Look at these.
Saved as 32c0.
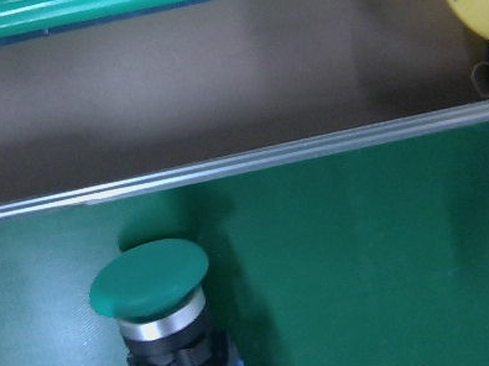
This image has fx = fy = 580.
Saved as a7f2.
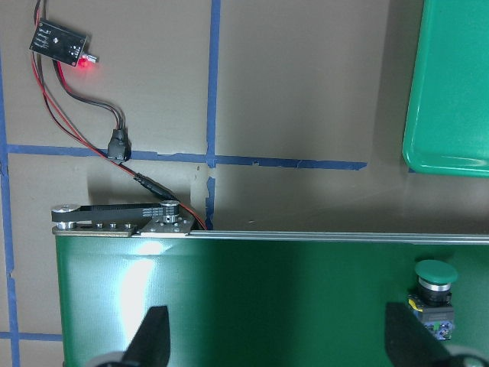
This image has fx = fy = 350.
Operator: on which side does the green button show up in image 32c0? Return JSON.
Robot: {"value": "left"}
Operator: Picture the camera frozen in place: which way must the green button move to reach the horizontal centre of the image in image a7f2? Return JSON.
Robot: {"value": "left"}
